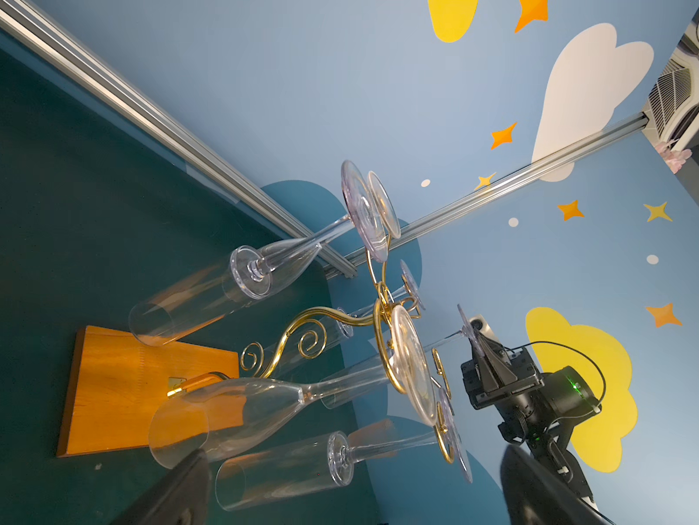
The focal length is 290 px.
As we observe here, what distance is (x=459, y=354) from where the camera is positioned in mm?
762

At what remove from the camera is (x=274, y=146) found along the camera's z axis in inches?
22.54

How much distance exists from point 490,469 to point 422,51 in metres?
0.83

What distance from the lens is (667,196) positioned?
66.5 centimetres

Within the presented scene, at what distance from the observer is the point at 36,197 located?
33.6cm

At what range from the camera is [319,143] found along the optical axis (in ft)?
1.92

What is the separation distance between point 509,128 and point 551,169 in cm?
22.5

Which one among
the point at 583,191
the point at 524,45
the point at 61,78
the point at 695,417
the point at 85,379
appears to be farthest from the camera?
the point at 583,191

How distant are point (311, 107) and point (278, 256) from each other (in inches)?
14.48

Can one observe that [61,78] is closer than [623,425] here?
Yes

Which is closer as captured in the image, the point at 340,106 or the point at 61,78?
the point at 61,78

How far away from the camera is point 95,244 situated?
37.0cm

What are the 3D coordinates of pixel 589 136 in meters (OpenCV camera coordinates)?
(0.591, -0.288, 0.736)

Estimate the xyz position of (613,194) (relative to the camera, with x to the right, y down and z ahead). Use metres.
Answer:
(0.637, -0.152, 0.709)

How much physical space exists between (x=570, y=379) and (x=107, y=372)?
23.51 inches

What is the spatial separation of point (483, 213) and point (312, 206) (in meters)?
0.48

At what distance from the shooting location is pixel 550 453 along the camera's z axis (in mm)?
399

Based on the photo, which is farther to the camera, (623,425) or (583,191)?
(583,191)

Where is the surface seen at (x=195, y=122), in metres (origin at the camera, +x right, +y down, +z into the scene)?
(-0.249, -0.210, 0.502)

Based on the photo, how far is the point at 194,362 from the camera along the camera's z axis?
1.317 ft

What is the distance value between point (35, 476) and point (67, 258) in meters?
0.20

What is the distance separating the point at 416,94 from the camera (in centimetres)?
54.3

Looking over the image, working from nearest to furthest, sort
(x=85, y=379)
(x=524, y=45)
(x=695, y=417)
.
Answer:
(x=85, y=379) → (x=524, y=45) → (x=695, y=417)
